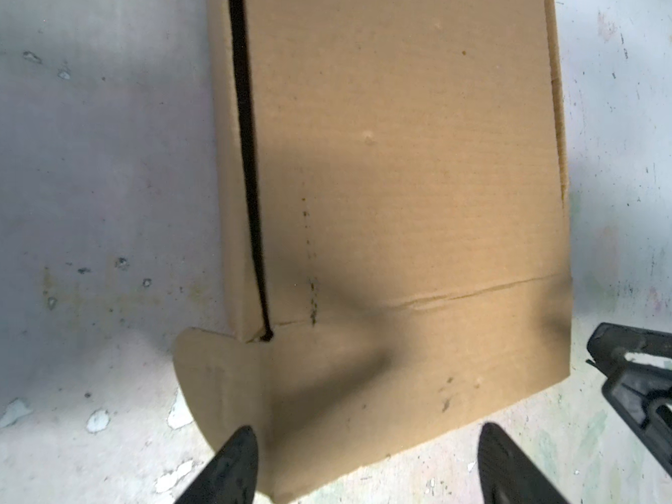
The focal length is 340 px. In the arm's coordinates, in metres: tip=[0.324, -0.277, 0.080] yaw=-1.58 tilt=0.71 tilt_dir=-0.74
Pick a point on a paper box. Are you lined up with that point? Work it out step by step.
Paper box: at (392, 122)
Where the gripper would land if lowered vertically: (337, 418)
Offset right in the image ≈ 0.021 m
Offset up in the image ≈ 0.091 m
Image right, in the arm's axes = (cos(yaw), sin(yaw)) = (cos(-1.58), sin(-1.58)) = (-0.009, -1.000)
Image up, in the arm's axes = (-sin(yaw), cos(yaw)) = (1.000, -0.009)
Move = offset right × image right + offset up × image up = 0.021 × (-0.009, -1.000) + 0.091 × (1.000, -0.009) = (0.091, -0.022) m
Target = tip + move = (0.324, -0.277) + (0.091, -0.022) = (0.415, -0.299) m
Length of the move = √(0.091² + (-0.022)²) = 0.094 m
Lined up (within 0.02 m)? 0.094 ≥ 0.02, so no
